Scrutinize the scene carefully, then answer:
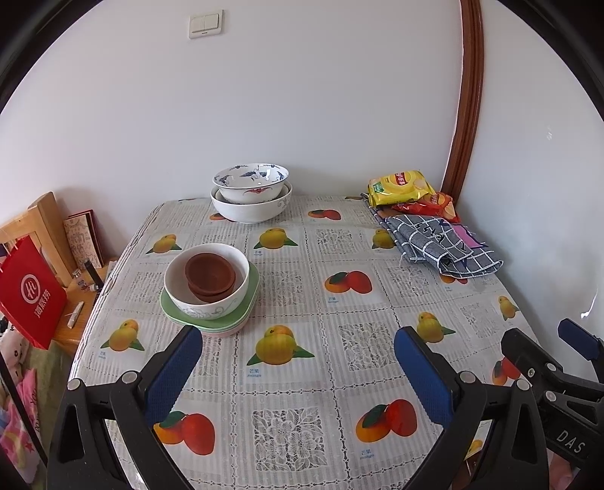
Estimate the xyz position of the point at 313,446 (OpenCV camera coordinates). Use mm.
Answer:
(17, 206, 201)

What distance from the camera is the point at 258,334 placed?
31.7 centimetres

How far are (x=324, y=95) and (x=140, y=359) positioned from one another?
2.314 ft

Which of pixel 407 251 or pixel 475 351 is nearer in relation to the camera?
pixel 475 351

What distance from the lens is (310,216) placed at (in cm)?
56.5

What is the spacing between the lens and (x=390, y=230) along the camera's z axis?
518 mm

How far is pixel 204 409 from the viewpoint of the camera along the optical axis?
22.3 centimetres

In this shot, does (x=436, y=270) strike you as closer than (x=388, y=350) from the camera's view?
No

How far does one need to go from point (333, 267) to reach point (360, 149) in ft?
1.35

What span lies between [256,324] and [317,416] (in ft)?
0.52

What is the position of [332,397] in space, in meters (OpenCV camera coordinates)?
(0.041, 0.165, 0.249)

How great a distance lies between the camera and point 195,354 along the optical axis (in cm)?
9.9

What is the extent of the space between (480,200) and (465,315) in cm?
48.5

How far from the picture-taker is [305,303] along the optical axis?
1.192 ft

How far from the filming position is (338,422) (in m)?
0.22

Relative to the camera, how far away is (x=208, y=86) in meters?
0.45

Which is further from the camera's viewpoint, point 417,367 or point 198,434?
point 198,434

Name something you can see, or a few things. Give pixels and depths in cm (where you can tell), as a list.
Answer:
- folded grey checked cloth [441,241]
- blue-patterned porcelain bowl [250,181]: 59.1 cm
- fruit-print tablecloth [302,264]: 43.4 cm
- white ceramic bowl [211,301]
- larger white bowl [250,210]: 47.2 cm
